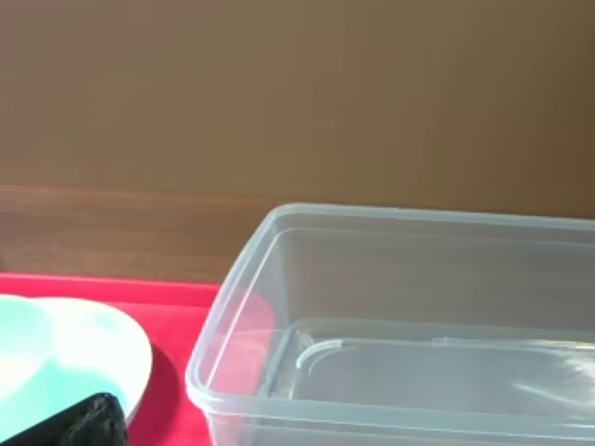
[request] Could you tell me how far apart the brown wall near x=362, y=50 and the surface at x=571, y=297 really are?
[reply] 32.0 cm
[request] How far away does the brown wall near x=362, y=50 sit from the point where this was shot?
[reply] 54.9 cm
[request] So how far away from us is the surface at x=276, y=100 in this picture?
[reply] 58.9 cm
[request] Depth check: is the surface at x=314, y=254 in front of the surface at x=566, y=117 from the camera's point of view? Reply YES or NO.
[reply] YES
